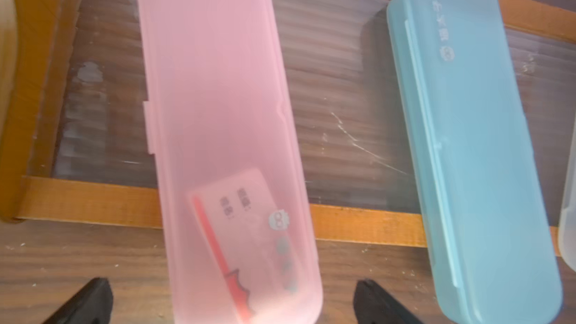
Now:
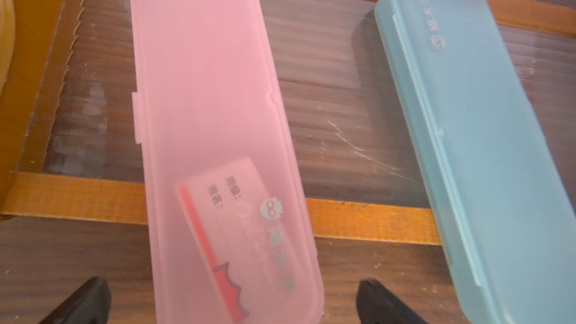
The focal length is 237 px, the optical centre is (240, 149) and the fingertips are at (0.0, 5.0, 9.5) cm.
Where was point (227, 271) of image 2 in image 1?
[237, 276]
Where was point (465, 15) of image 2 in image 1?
[476, 24]
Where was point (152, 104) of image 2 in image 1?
[164, 114]
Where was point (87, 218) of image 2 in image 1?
[101, 222]
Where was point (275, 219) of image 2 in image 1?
[282, 230]
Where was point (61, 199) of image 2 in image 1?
[75, 204]
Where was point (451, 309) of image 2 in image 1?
[424, 290]
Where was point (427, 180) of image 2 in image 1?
[420, 186]
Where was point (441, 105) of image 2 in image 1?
[441, 115]
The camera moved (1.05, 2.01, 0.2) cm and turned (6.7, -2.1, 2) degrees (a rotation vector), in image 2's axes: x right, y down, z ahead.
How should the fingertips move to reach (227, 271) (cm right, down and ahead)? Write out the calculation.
In image 1: (237, 276)
Lens distortion: small
With the camera's turn undone = (237, 276) rotated by (-6.7, 2.1, -2) degrees = (251, 314)
Disparity in y = 314 - 271 = 43 px
Pixels from centre = 314 - 149 = 165 px
Depth = (focal length × move down - pixels from centre × move ahead) / disparity = (237 × 2.01 - 165 × 0.2) / 43 = (476.37 - 33) / 43 = 443.37 / 43 = 10.3 cm
Right of the camera ≈ -0.6 cm
Down from the camera ≈ 4.9 cm
Offset = (right, down, depth) - fingertips = (-0.6, 4.9, 10.3) - (0.0, 5.0, 9.5) = (-0.6, -0.1, 0.8) cm
Is that point where the fingertips would close? maybe
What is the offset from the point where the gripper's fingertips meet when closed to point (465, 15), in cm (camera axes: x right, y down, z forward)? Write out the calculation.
In image 1: (476, 24)
Lens distortion: small
With the camera's turn undone = (476, 24) rotated by (-6.7, 2.1, -2) degrees = (476, 46)
Disparity in y = 46 - 15 = 31 px
Pixels from centre = 46 - 149 = -103 px
Depth = (focal length × move down - pixels from centre × move ahead) / disparity = (237 × 2.01 - (-103) × 0.2) / 31 = (476.37 - (-20.6)) / 31 = 496.97 / 31 = 16.0 cm
Right of the camera ≈ 15.2 cm
Down from the camera ≈ -8.6 cm
Offset = (right, down, depth) - fingertips = (15.2, -8.6, 16.0) - (0.0, 5.0, 9.5) = (15.2, -13.6, 6.5) cm
Is that point where the fingertips would close? no
